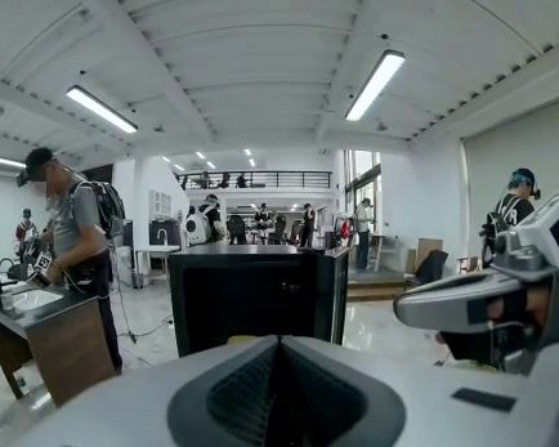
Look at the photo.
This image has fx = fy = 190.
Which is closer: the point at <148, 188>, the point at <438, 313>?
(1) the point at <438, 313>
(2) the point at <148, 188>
(1) the point at <438, 313>

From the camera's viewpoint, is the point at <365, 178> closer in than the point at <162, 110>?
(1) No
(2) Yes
(1) No

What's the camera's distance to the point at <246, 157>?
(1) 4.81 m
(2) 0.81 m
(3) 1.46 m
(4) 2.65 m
(1) 4.81 m

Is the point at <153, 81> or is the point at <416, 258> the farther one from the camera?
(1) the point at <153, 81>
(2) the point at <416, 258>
(2) the point at <416, 258>

